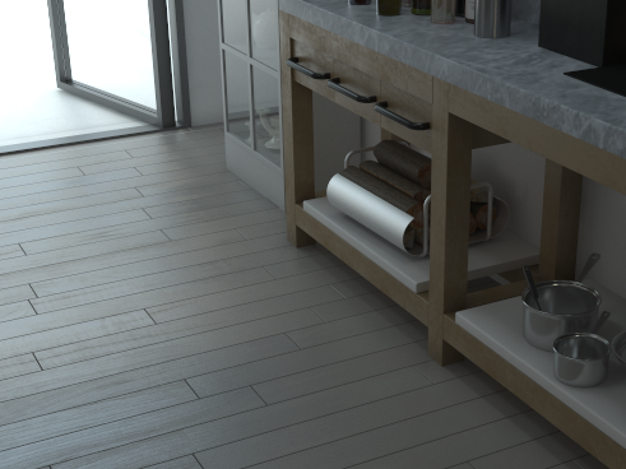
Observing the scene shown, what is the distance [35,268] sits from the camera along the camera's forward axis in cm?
424

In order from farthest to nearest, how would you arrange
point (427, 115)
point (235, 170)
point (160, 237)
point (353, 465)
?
point (235, 170) → point (160, 237) → point (427, 115) → point (353, 465)

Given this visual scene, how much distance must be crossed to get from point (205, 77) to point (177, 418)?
288cm

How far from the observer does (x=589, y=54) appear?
9.94 feet

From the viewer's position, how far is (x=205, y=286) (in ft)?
13.3

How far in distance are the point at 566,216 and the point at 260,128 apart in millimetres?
17935

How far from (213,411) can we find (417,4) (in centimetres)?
144

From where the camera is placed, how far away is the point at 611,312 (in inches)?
130

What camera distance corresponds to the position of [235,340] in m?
3.67

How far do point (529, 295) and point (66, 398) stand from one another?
1.38 metres

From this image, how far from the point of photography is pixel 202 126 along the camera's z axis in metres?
5.84

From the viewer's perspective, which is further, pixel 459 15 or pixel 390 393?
pixel 459 15

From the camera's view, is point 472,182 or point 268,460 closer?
point 268,460

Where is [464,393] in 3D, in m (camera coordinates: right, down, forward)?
(0.45, 0.47, 3.32)

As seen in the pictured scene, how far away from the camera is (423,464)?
298cm

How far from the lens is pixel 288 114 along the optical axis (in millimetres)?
4179

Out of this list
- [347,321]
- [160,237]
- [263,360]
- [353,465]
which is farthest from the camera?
[160,237]

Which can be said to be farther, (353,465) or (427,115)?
(427,115)

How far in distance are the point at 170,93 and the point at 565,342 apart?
10.7 ft

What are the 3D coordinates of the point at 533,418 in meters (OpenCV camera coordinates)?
(0.63, 0.53, 3.18)

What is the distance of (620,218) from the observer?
3.34 m

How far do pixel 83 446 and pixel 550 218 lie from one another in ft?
5.11

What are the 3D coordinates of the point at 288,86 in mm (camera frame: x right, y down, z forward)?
(-86, -538, 4132)
